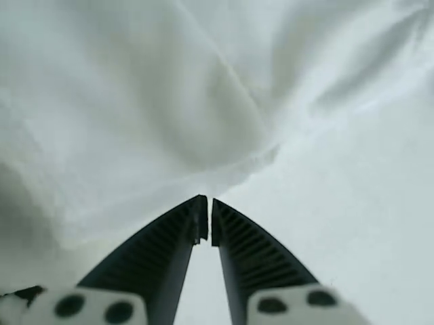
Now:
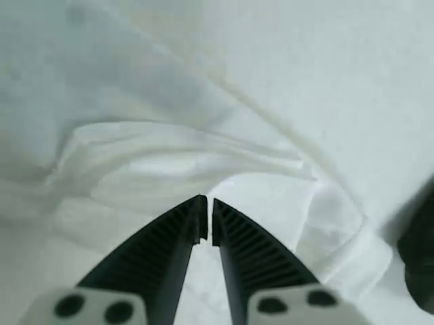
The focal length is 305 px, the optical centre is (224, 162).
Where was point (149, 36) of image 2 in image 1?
out of view
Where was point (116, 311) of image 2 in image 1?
on the gripper
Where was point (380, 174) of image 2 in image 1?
out of view
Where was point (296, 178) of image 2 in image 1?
out of view
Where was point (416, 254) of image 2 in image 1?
out of view
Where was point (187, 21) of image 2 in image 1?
out of view
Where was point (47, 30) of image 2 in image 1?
out of view
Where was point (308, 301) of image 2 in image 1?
on the gripper
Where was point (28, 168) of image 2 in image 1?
out of view
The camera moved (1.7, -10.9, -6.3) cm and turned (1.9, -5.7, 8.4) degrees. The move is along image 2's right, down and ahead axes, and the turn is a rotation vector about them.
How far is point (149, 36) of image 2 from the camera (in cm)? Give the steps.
In image 1: out of view, so can't triangulate
Depth by eye ≈ 14.8 cm
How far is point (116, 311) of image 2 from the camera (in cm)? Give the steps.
In image 1: it moves with the camera, so can't triangulate
Depth by eye ≈ 7.1 cm
